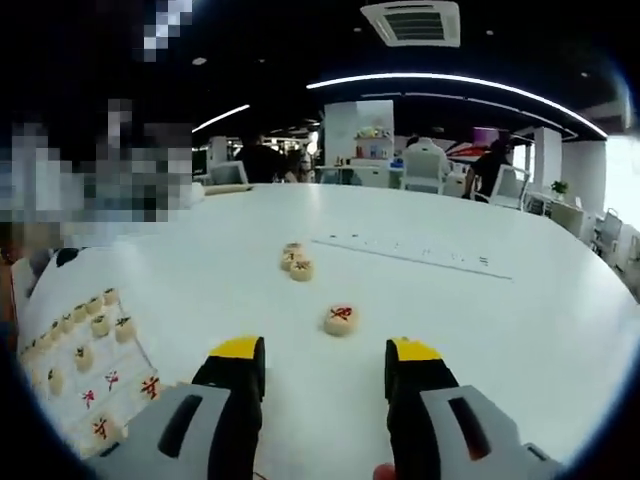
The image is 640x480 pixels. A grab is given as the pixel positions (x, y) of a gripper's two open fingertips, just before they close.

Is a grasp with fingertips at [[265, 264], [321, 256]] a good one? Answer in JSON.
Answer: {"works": true}

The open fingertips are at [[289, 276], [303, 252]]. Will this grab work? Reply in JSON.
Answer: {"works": false, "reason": "finger_hits_object"}

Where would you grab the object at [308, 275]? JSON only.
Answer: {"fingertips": [[272, 265], [314, 258]]}

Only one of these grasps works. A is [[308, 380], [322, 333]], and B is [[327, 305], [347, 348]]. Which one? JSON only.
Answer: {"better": "B", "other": "misses"}

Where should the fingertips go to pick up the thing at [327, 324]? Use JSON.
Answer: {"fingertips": [[311, 321], [371, 323]]}

